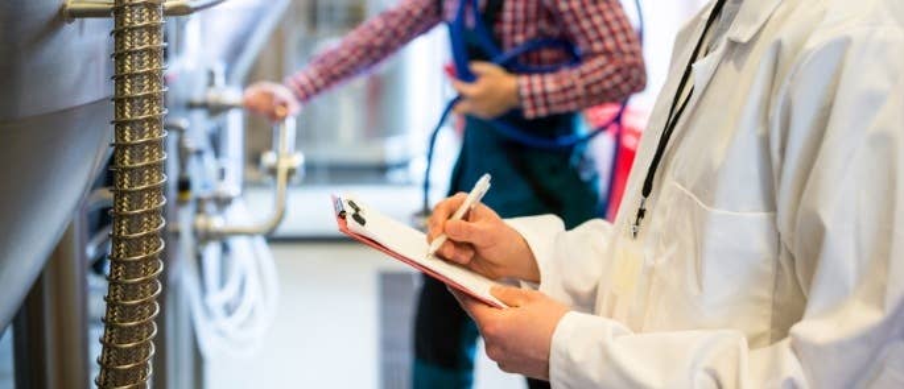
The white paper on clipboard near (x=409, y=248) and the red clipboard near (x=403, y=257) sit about 9cm from each other.
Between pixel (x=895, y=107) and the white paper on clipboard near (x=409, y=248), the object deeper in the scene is the white paper on clipboard near (x=409, y=248).
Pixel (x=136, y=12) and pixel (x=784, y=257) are 80cm apart.
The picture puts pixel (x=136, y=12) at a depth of 168cm.
